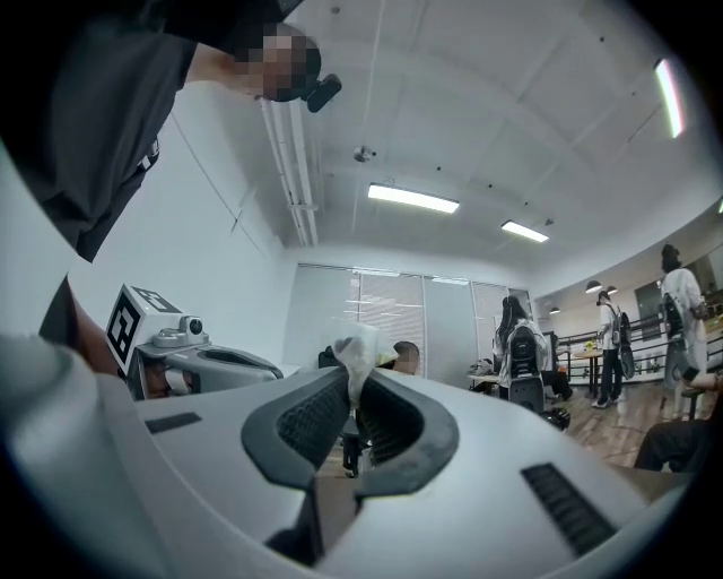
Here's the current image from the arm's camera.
<question>Looking at this photo, what's the depth of the spot at (295, 331)?</question>
<answer>2.52 metres from the camera.</answer>
<question>Looking at this photo, what's the depth of the spot at (325, 253)?</question>
<answer>2.96 metres from the camera.</answer>
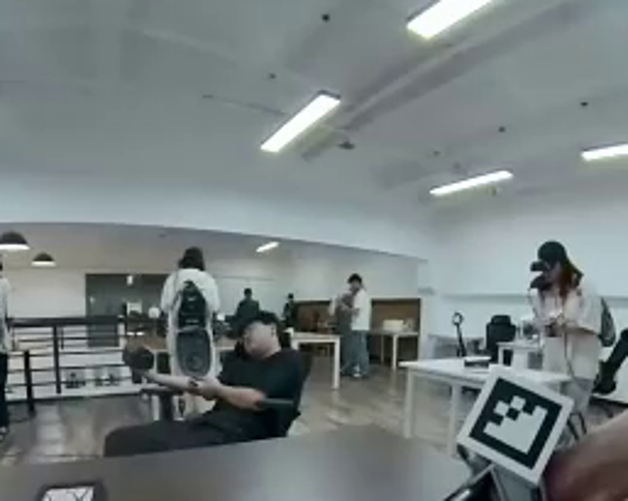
<question>Looking at this photo, what's the depth of the spot at (194, 96)?</question>
<answer>4.38 metres from the camera.</answer>
<question>Looking at this photo, what's the depth of the spot at (218, 116)?</question>
<answer>4.84 metres from the camera.</answer>
